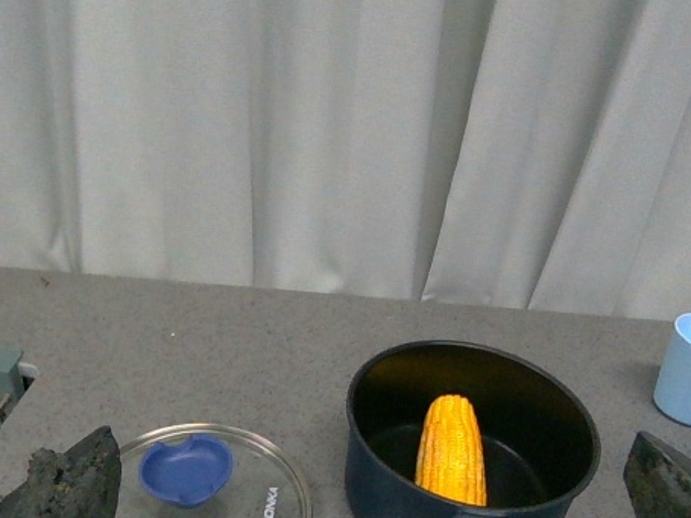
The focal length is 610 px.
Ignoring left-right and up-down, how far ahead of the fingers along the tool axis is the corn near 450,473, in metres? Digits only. 0.22
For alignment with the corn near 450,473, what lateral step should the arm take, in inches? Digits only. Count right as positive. 3
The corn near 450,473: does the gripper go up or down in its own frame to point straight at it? down
